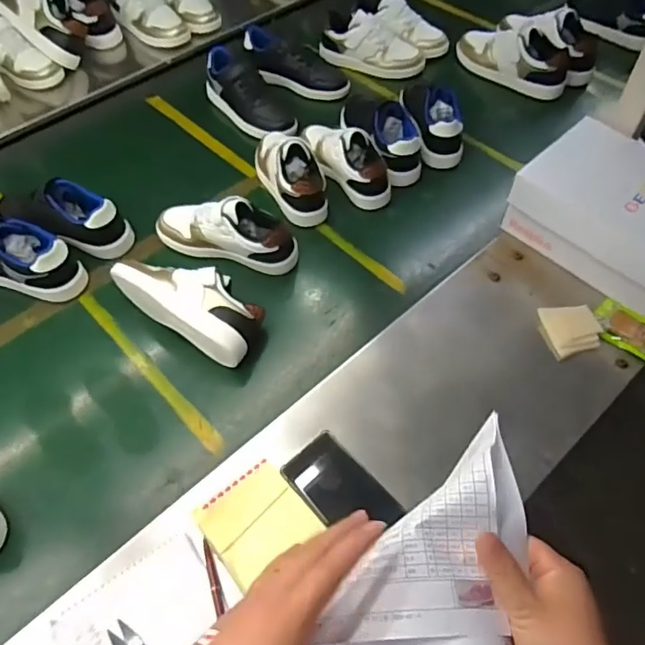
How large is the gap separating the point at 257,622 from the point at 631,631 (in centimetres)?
118.1

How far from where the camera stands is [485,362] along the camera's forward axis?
28.27 inches

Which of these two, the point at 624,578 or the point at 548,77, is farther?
the point at 624,578

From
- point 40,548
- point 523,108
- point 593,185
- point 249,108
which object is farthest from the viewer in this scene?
point 523,108

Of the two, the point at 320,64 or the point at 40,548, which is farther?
the point at 320,64

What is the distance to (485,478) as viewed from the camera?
1.181ft

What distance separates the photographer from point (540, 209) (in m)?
0.756

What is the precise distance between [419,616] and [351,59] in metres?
1.030

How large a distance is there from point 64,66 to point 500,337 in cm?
94.2

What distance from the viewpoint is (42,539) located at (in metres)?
0.635

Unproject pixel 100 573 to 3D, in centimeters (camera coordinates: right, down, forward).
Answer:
(-23.2, 26.1, 56.0)

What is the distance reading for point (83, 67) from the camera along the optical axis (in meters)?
1.076

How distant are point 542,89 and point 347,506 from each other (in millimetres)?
867

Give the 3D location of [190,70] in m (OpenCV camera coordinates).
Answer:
(-0.275, -0.526, 1.119)

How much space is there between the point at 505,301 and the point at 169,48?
85.2 centimetres

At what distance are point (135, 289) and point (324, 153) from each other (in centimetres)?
38.2

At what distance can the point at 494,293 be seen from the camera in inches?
30.09

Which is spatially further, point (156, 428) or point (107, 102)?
point (107, 102)

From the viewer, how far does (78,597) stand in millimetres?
545

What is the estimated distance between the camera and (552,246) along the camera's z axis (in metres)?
0.766

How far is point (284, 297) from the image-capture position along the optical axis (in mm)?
800

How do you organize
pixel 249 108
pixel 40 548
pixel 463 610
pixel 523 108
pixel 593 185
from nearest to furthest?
pixel 463 610 → pixel 40 548 → pixel 593 185 → pixel 249 108 → pixel 523 108

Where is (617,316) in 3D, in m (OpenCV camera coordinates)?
(0.398, -0.008, 0.725)
